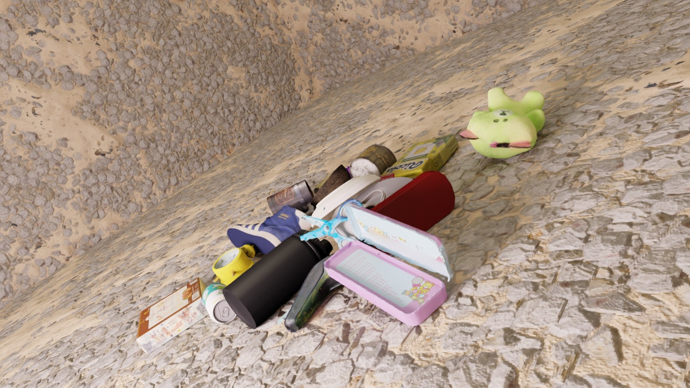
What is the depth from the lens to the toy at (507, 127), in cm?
97.1
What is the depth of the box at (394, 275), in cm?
69.5
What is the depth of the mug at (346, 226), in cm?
88.1
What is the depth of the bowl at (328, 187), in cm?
118.1
